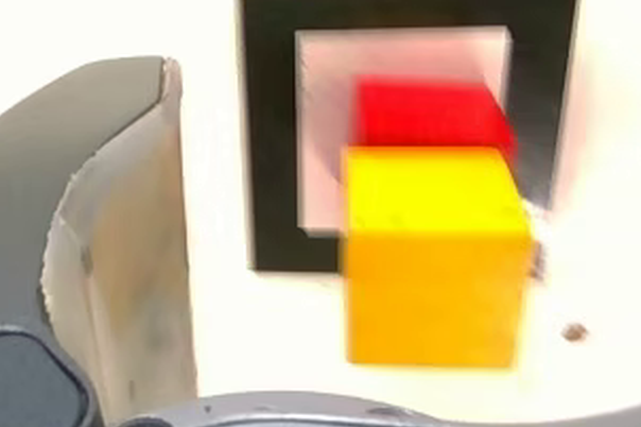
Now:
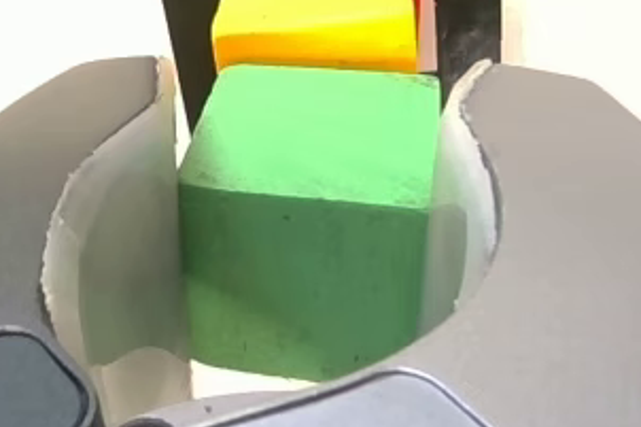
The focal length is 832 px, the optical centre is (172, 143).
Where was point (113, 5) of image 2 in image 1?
[196, 143]
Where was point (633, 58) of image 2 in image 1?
out of view
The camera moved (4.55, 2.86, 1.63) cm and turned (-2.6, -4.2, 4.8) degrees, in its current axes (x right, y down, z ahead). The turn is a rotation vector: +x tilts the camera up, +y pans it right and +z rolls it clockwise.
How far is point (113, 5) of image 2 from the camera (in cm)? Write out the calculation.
In image 1: (196, 143)
Lens distortion: small
Corrected for the turn = (196, 143) rotated by (2.6, 4.2, -4.8) degrees = (256, 101)
Parallax in x = 256 - 113 = 143 px
Pixels from centre = 256 - 172 = 84 px
Depth = (focal length * move right - pixels from centre * move ahead) / parallax = (832 * 4.55 - 84 * 1.63) / 143 = (3785.6 - 136.92) / 143 = 3648.68 / 143 = 25.5 cm
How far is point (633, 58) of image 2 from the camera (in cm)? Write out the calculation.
In image 1: out of view, so can't triangulate
Depth ≈ 23.4 cm
